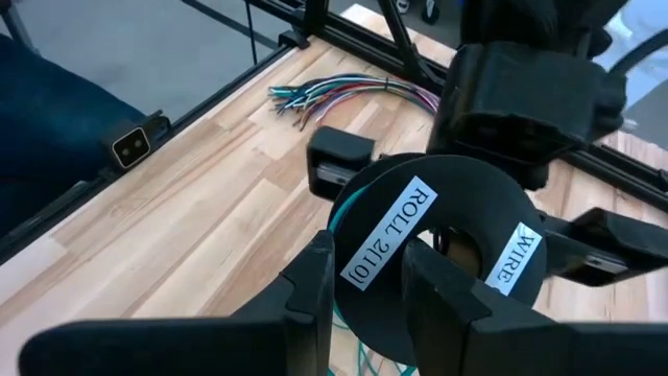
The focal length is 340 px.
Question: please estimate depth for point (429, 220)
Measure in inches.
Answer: 4.2 in.

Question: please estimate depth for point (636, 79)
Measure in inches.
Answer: 60.9 in.

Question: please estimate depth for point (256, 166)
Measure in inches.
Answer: 18.4 in.

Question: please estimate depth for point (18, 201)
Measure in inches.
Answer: 25.2 in.

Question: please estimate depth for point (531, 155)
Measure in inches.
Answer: 6.3 in.

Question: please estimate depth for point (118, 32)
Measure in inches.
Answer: 67.5 in.

